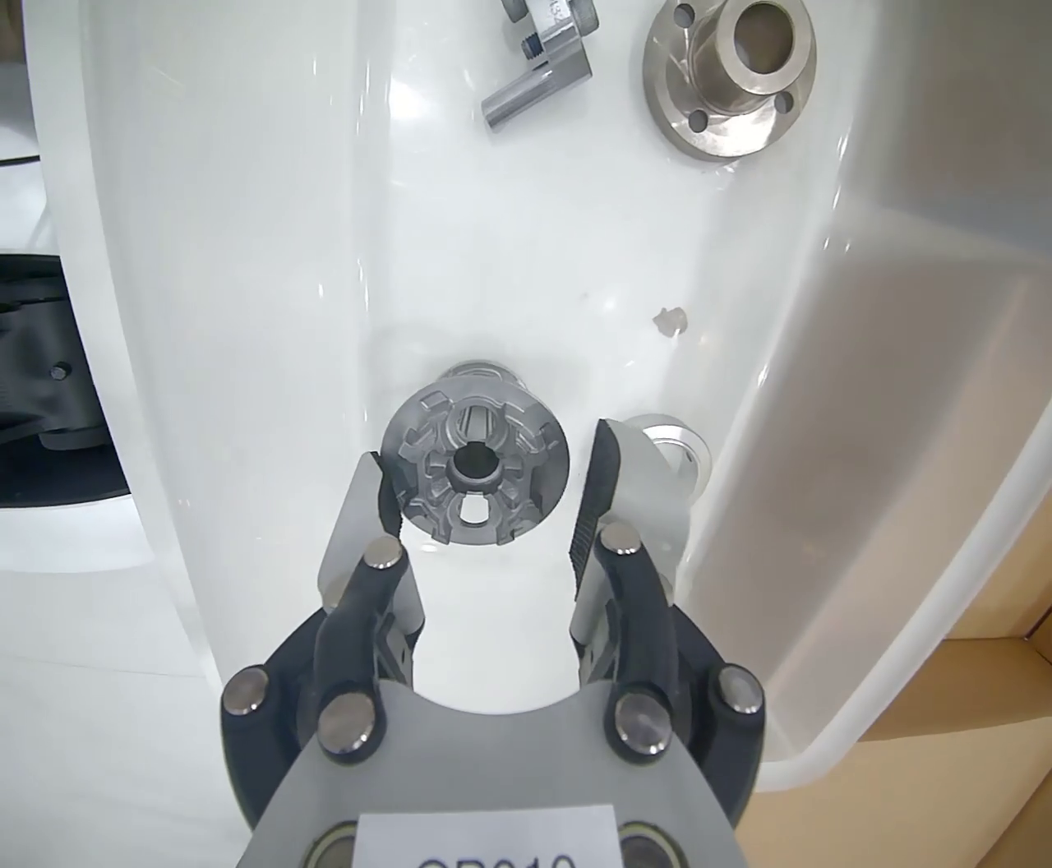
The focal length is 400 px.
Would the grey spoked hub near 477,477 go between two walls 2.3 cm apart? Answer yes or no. No.
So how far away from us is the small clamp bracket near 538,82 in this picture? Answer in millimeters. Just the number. 116
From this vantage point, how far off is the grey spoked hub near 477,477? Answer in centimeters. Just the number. 11.6
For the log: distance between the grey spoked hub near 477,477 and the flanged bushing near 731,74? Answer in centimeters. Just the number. 14.6
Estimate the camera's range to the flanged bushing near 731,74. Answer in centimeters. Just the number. 11.2
